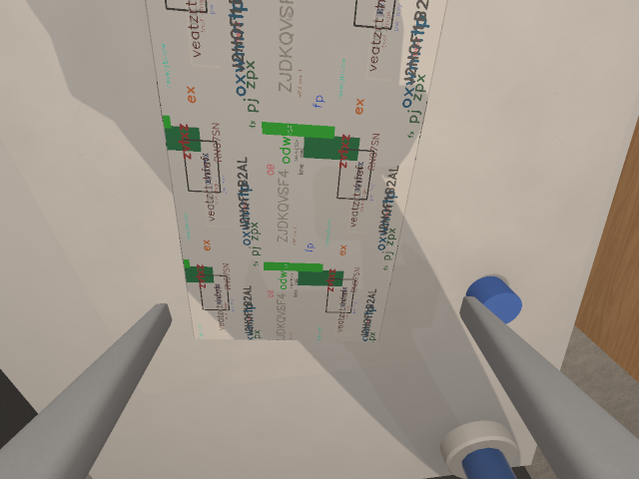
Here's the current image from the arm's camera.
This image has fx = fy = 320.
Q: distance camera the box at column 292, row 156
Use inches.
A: 6.1 in
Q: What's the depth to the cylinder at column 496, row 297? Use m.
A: 0.271 m
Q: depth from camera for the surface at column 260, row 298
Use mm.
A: 192 mm
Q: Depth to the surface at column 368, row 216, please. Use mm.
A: 171 mm
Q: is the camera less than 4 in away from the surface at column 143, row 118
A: no
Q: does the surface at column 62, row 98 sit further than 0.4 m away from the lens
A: no
